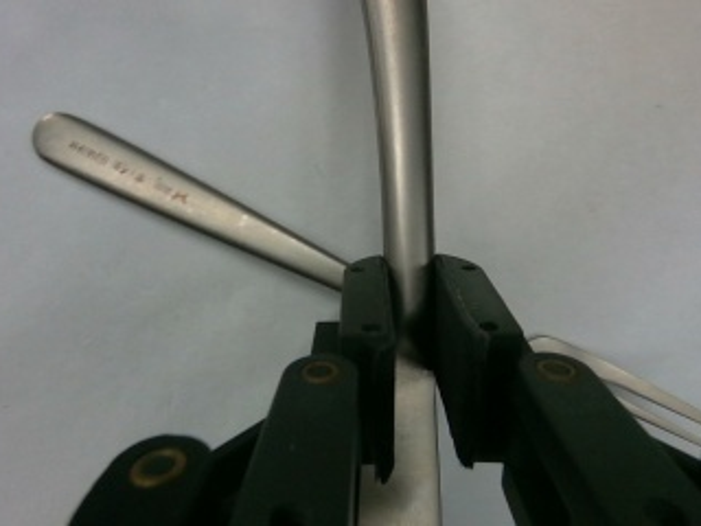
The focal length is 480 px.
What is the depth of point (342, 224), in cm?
12.6
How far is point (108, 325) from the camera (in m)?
0.12
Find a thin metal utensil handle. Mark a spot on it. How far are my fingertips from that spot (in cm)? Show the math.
Where the fingertips would meet: pixel (410, 295), depth ≈ 11.4 cm
Thin metal utensil handle: pixel (75, 145), depth ≈ 11.4 cm
Ahead = object depth − fingertip depth = 11.4 − 11.4 = 0.0 cm
Right of the fingertips ≈ -8.1 cm
Down from the fingertips ≈ -3.6 cm
Straight-line distance = √(ahead² + right² + down²) = √(0.0² + (-8.1)² + (-3.6)²) = 8.9 cm
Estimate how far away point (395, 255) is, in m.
0.10
